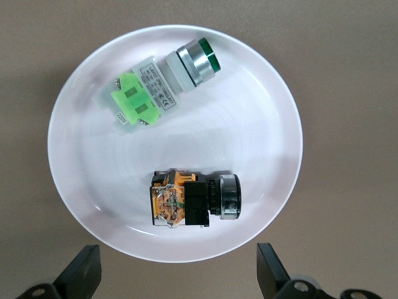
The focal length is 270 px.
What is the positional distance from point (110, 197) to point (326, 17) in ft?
0.693

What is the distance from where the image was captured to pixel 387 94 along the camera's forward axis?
0.683 feet

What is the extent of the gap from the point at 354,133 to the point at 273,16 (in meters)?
0.114

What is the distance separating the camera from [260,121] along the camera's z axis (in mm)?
205

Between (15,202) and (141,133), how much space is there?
0.122 m

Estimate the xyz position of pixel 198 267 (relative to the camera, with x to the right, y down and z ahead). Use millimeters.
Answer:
(0, 113, 253)

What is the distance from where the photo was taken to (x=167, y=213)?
0.197m

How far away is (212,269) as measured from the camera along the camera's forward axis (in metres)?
0.254

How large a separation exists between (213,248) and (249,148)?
91 mm

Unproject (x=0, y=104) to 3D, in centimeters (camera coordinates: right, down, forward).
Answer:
(-14.3, -3.2, 18.8)

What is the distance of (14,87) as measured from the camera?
0.185 meters

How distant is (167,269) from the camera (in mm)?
250

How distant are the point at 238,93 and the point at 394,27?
120 millimetres

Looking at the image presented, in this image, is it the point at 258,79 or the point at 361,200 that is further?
the point at 361,200

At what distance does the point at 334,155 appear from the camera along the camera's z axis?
0.731ft

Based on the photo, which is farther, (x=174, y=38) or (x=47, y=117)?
(x=47, y=117)

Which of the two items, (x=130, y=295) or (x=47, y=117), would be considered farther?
(x=130, y=295)

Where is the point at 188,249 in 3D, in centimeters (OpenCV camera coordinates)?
(-0.9, 8.6, 22.9)

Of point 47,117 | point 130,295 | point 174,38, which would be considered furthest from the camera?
point 130,295

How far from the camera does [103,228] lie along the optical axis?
0.707 ft

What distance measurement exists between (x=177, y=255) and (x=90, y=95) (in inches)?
5.77

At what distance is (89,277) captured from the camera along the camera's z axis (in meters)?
0.133

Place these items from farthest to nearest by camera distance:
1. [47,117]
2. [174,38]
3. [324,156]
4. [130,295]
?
[130,295], [324,156], [47,117], [174,38]
